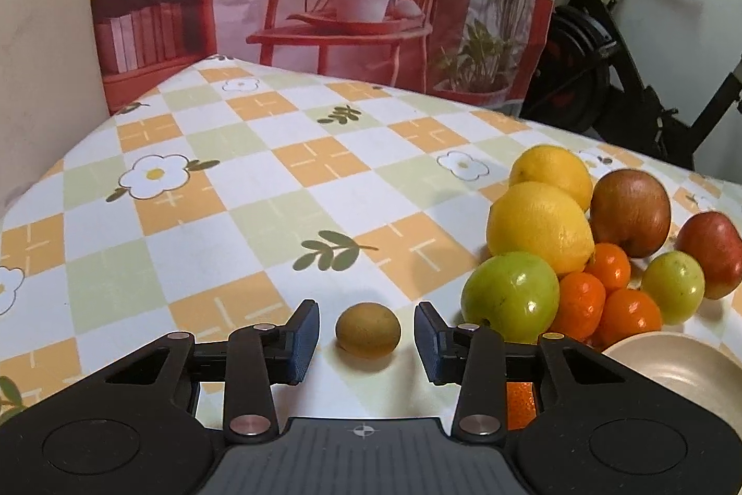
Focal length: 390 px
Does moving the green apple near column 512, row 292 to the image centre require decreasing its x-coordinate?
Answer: Yes
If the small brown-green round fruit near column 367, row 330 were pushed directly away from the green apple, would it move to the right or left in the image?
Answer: Left
